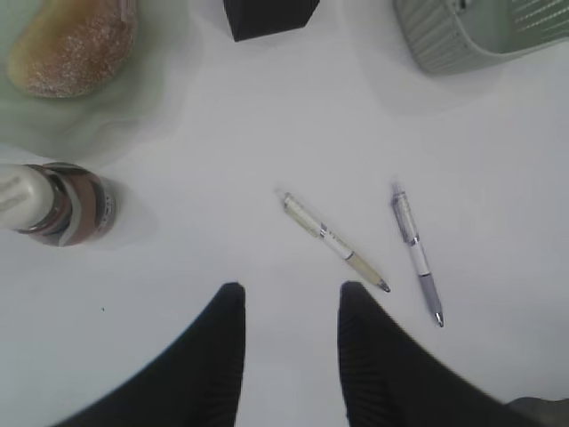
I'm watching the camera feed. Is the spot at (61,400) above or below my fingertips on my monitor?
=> below
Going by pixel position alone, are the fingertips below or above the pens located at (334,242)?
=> below
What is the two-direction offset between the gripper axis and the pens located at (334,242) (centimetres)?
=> right 4.2; down 11.3
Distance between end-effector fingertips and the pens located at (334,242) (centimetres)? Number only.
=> 29.4
